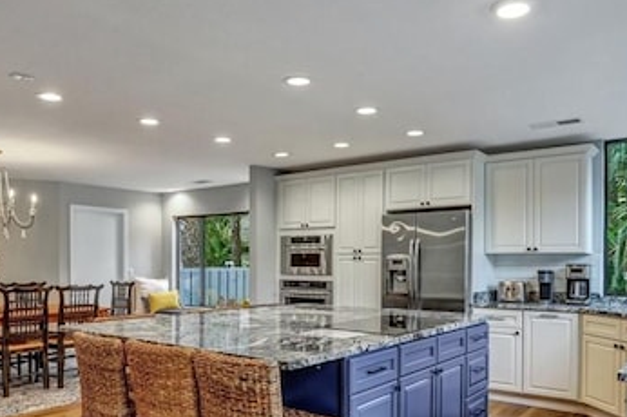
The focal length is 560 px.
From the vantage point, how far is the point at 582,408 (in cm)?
469

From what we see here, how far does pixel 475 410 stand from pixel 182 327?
206 centimetres

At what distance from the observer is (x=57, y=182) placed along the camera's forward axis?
328 inches

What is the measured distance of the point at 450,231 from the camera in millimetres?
5297

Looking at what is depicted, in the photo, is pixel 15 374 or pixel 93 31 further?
pixel 15 374

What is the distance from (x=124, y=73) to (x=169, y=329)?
1512 millimetres

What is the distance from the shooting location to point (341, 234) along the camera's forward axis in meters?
6.11

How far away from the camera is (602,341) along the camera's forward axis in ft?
14.8

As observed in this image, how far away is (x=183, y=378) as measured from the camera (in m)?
2.26

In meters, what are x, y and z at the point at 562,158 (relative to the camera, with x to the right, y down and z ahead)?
(2.19, -0.42, 5.12)

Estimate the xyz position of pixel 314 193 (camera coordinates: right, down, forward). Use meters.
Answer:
(0.00, -0.16, 6.37)

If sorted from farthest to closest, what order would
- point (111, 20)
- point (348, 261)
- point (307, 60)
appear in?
point (348, 261)
point (307, 60)
point (111, 20)

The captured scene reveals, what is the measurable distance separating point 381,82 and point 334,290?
310 cm

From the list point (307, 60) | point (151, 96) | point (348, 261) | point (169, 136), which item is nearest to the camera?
point (307, 60)

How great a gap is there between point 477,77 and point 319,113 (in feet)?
4.05

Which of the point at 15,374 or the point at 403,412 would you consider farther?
the point at 15,374

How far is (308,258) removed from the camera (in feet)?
20.7

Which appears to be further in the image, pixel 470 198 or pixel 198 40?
pixel 470 198

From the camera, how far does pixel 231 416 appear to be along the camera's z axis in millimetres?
2137

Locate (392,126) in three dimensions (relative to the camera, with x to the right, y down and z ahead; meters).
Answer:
(0.63, -0.66, 4.69)

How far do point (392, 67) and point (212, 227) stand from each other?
20.9ft

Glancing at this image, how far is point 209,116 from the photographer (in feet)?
14.4

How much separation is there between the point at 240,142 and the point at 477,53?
9.03 feet
